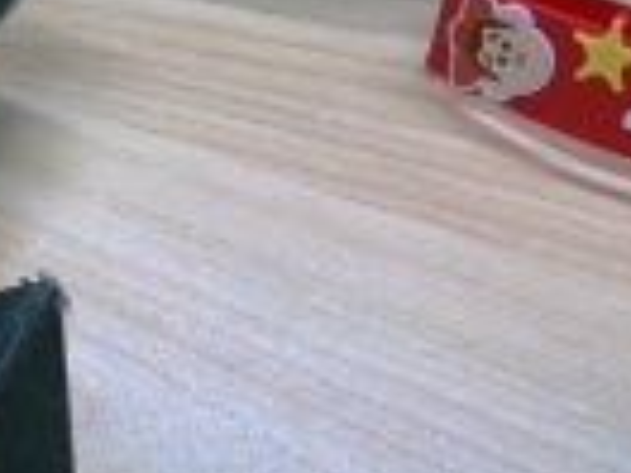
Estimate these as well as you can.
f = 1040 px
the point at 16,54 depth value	174 millimetres
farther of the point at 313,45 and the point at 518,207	the point at 313,45
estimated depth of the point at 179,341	136 millimetres
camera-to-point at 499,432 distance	127 millimetres
